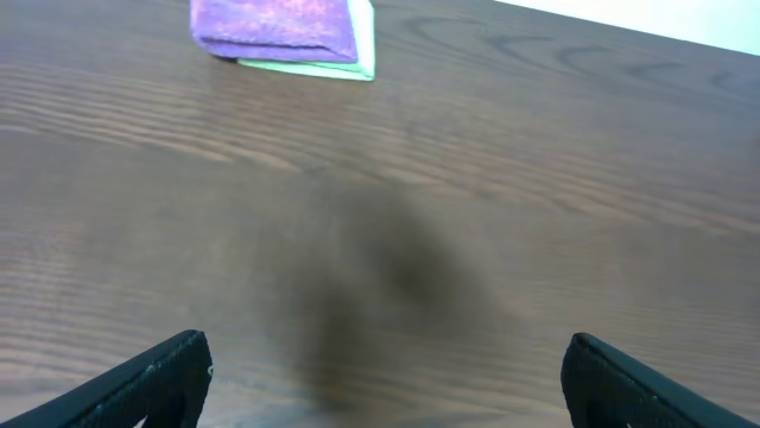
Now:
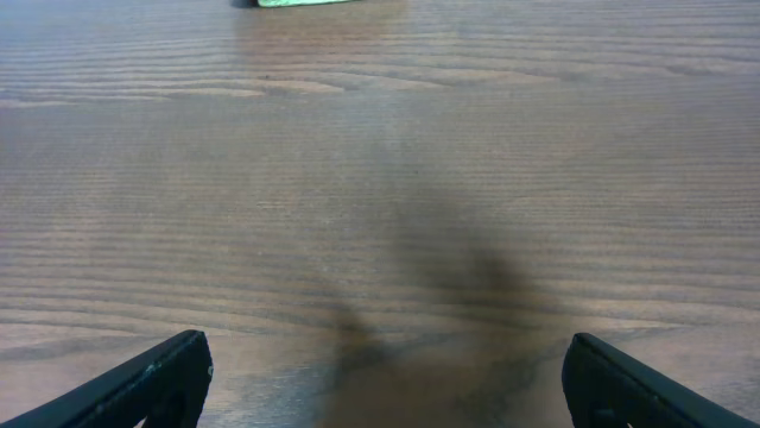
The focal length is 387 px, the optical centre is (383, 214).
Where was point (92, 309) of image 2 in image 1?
[56, 353]
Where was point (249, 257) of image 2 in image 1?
[204, 320]
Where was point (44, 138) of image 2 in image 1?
[11, 167]
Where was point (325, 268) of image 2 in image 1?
[266, 338]
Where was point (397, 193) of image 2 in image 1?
[332, 279]
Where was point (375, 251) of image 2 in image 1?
[308, 329]
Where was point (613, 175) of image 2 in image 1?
[494, 288]
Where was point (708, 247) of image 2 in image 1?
[543, 356]
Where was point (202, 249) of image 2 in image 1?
[163, 307]
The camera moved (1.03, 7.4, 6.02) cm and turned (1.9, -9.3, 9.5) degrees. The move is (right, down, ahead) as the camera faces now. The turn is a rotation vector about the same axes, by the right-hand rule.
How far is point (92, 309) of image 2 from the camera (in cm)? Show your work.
Same point in image 1: (56, 353)
Lens distortion: small
With the camera's turn undone = (56, 353) rotated by (-1.9, 9.3, -9.5) degrees = (172, 395)
Parallax in y = 395 - 309 = 86 px
Pixels from centre = 395 - 214 = 181 px
Depth = (focal length * move down - pixels from centre * move ahead) / parallax = (387 * 7.4 - 181 * 6.02) / 86 = (2863.8 - 1089.62) / 86 = 1774.18 / 86 = 20.6 cm
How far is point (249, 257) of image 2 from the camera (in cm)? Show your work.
Same point in image 1: (204, 320)
Lens distortion: small
With the camera's turn undone = (204, 320) rotated by (-1.9, 9.3, -9.5) degrees = (293, 350)
Parallax in y = 350 - 257 = 93 px
Pixels from centre = 350 - 214 = 136 px
Depth = (focal length * move down - pixels from centre * move ahead) / parallax = (387 * 7.4 - 136 * 6.02) / 93 = (2863.8 - 818.72) / 93 = 2045.08 / 93 = 22.0 cm
